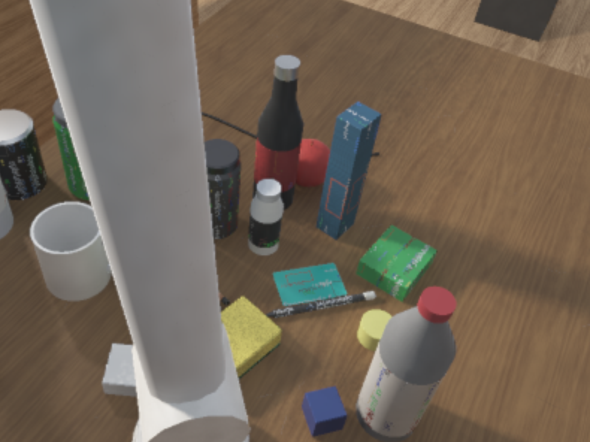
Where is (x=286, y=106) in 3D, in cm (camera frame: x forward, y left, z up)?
(77.1, 1.1, 14.2)

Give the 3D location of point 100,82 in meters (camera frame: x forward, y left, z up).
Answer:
(0.260, 0.083, 0.059)

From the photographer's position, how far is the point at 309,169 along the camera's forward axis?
2.907 feet

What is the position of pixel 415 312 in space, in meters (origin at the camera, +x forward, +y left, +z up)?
(0.562, -0.107, -0.082)

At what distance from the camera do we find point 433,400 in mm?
718

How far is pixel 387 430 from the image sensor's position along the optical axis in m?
0.658

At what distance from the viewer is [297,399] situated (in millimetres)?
699

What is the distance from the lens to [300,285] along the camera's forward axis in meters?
0.806

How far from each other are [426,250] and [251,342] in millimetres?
274

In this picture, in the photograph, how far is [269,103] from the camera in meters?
0.781

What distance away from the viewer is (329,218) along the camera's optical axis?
84.9 centimetres

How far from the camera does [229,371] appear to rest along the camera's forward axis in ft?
1.744

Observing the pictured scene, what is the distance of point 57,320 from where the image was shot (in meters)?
0.732

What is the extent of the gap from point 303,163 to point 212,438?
46.0 centimetres
